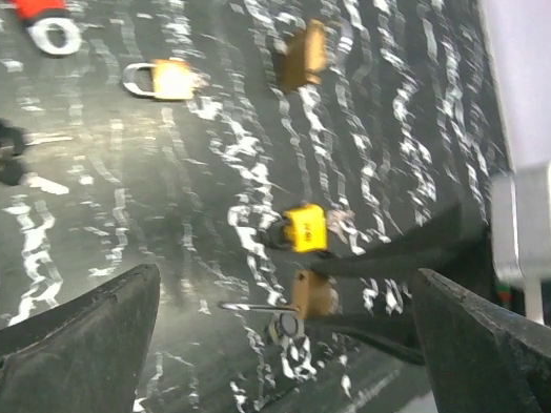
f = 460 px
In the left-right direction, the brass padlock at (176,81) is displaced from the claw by 10.5cm to the left.
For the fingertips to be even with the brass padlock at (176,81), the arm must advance 29.1cm.
